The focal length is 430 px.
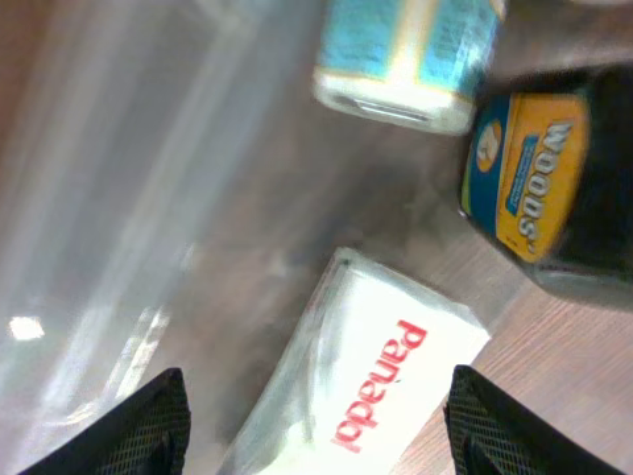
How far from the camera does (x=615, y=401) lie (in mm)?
174

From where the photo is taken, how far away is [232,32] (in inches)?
5.70

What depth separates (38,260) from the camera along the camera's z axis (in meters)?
0.174

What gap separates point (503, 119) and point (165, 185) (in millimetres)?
118

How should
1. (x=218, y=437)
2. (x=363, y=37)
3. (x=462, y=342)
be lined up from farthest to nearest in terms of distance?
1. (x=218, y=437)
2. (x=462, y=342)
3. (x=363, y=37)

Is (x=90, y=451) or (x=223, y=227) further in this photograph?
(x=223, y=227)

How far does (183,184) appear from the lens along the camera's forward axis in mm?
161

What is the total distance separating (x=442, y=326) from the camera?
131mm

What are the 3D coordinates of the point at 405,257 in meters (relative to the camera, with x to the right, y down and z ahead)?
(0.034, 0.008, 0.163)

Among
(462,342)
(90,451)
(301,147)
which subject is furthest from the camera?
(301,147)

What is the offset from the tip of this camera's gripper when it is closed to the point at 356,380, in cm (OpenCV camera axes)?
(1.3, 1.1, 4.1)

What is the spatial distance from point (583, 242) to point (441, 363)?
0.218 ft

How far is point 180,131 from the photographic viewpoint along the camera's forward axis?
0.510 ft

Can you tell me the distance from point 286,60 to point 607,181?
0.106 meters

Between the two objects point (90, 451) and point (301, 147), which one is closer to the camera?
point (90, 451)

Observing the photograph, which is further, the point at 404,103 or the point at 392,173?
the point at 392,173

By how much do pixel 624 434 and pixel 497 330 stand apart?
76 millimetres

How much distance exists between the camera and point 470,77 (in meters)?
0.104

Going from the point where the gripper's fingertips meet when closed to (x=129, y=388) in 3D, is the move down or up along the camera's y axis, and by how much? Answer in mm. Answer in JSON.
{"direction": "down", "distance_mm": 32}

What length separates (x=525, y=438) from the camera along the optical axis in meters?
0.063

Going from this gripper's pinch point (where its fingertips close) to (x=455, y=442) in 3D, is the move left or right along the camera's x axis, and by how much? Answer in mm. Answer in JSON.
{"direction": "right", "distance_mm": 30}

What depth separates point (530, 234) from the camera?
95 mm

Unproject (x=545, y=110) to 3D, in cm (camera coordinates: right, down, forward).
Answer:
(5.2, -2.9, 9.5)

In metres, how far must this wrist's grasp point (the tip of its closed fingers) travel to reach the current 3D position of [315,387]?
0.044

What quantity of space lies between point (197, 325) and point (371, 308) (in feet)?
0.266

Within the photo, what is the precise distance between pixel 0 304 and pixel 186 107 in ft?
0.387

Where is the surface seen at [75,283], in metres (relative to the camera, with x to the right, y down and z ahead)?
(-0.098, 0.019, 0.176)
